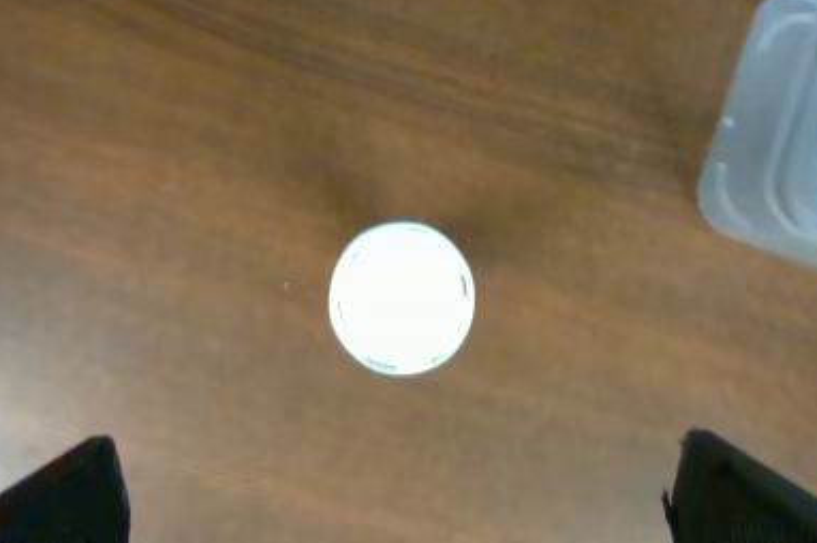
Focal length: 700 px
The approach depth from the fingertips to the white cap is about 69 millimeters.
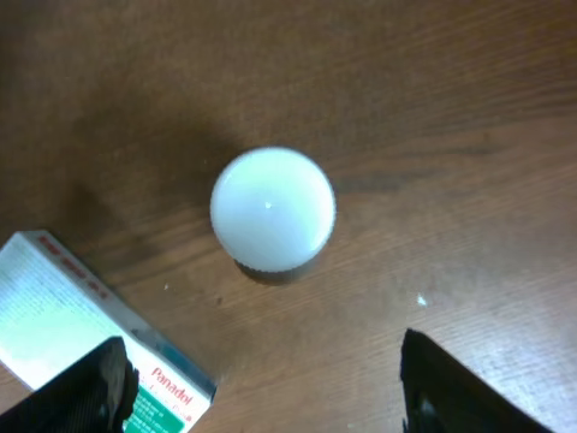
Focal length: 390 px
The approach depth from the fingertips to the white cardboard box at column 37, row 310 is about 71 millimeters.
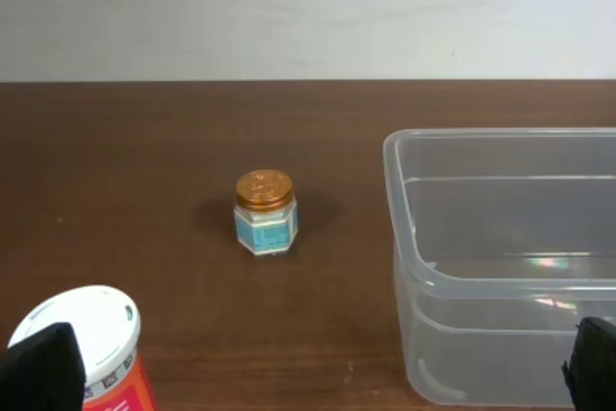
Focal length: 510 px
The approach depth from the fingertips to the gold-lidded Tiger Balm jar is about 221 millimeters.
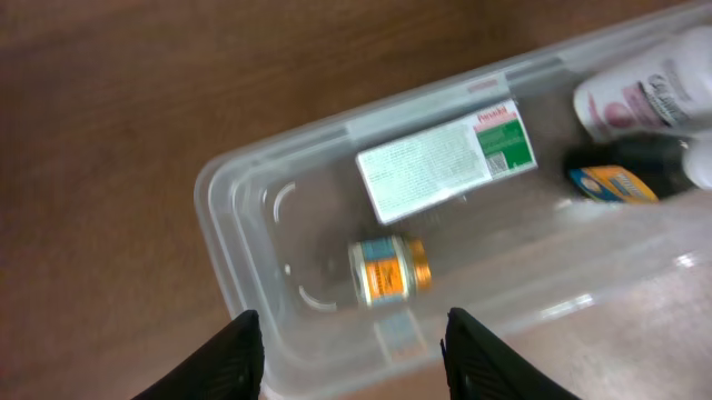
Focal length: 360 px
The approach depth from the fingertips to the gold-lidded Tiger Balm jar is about 127 millimeters.
